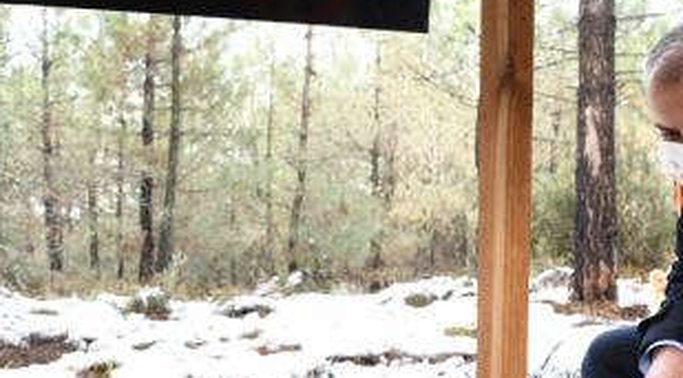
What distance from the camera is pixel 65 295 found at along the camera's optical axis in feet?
40.3

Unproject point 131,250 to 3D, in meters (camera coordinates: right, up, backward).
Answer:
(-4.15, -1.22, -17.11)

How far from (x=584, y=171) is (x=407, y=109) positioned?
12.1m

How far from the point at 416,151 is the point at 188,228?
6.12m

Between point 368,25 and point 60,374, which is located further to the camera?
point 60,374

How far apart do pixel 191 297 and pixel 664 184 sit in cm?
707

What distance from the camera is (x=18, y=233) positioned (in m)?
13.5

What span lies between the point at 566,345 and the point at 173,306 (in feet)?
18.6

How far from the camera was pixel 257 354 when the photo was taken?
5682 mm

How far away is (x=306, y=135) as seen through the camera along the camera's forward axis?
19.5 m

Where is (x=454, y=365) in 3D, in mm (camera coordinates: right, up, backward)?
(669, -1056, -5196)

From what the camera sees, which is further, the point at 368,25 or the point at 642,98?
the point at 642,98

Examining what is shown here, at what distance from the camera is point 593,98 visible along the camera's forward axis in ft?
28.3

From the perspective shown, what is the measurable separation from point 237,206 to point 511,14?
16.3 meters

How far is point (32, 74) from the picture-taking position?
59.1ft

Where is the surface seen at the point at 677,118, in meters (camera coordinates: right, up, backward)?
(0.78, 0.16, -2.11)

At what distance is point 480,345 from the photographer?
7.85 ft

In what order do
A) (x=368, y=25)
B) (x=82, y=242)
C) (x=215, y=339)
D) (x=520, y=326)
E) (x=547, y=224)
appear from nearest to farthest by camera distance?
(x=520, y=326) < (x=368, y=25) < (x=215, y=339) < (x=547, y=224) < (x=82, y=242)

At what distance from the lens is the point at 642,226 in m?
11.7

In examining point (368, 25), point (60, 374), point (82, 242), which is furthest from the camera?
point (82, 242)

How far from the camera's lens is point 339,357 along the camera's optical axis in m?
5.44

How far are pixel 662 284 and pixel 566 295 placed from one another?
6640 millimetres

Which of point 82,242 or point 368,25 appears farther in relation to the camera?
point 82,242
